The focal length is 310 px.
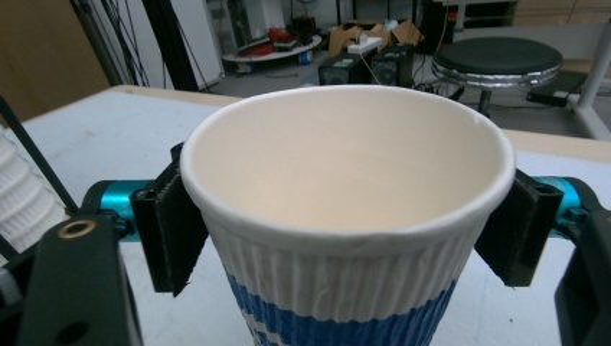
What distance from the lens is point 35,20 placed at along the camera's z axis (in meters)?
1.44

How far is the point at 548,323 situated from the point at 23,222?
1.021 ft

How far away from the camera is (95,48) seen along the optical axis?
1.65m

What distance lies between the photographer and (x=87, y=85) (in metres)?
1.65

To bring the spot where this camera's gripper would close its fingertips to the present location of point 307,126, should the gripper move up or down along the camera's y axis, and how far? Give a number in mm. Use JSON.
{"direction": "up", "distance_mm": 21}

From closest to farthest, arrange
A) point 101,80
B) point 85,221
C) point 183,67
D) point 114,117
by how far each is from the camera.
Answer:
point 85,221
point 114,117
point 183,67
point 101,80

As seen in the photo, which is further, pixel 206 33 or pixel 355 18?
pixel 355 18

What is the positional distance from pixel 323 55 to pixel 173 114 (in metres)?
2.79

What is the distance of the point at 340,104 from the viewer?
3.81 inches

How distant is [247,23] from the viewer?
9.726 feet

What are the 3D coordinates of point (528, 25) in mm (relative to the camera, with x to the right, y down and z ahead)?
(1016, -672, 1418)

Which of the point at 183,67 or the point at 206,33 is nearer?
the point at 183,67

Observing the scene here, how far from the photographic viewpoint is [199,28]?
7.020ft

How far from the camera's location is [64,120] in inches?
19.60

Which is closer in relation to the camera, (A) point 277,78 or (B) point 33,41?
(B) point 33,41

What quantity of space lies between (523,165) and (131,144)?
16.65 inches

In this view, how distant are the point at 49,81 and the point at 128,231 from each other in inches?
76.62

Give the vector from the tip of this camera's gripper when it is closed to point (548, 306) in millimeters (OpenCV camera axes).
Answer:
(118, 64, 51)

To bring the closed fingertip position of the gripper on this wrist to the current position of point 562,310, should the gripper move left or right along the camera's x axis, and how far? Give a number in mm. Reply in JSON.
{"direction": "right", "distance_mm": 50}

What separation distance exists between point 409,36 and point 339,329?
269.7 cm

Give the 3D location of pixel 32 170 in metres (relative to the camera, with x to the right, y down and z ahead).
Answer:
(-0.189, -0.001, 0.215)

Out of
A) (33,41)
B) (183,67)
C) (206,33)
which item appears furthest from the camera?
(206,33)

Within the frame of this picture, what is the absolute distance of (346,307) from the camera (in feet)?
0.20

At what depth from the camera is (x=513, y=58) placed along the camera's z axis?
2.681ft

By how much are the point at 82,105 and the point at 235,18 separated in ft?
8.85

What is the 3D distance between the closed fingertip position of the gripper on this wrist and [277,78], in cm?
265.8

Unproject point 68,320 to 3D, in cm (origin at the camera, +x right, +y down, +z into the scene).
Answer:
(-3.4, 2.1, 4.4)
